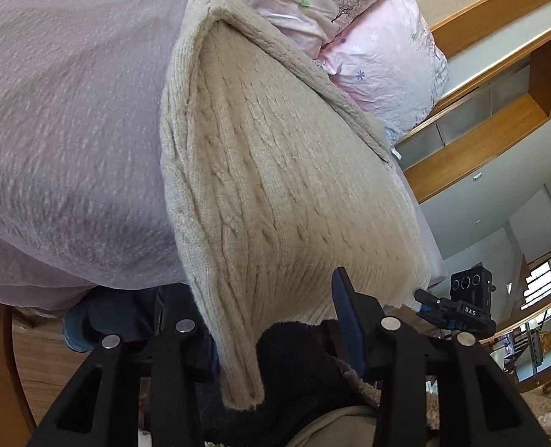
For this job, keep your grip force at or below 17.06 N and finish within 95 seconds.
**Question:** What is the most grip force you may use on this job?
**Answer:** You may use at most 17.06 N of grip force.

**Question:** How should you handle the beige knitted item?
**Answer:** Grip it gently and move it slowly so the knit doesn't snag or stretch.

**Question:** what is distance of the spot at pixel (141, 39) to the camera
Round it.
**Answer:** Roughly 0.10 m

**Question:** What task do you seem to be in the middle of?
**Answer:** Handling or folding a knitted garment

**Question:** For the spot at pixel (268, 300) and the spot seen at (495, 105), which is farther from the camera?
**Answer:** The spot seen at (495, 105)

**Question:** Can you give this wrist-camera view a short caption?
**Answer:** Robot grippers at a bedside

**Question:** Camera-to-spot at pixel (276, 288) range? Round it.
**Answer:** Roughly 0.11 m

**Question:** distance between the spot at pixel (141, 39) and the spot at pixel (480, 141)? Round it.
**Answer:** Roughly 2.06 m

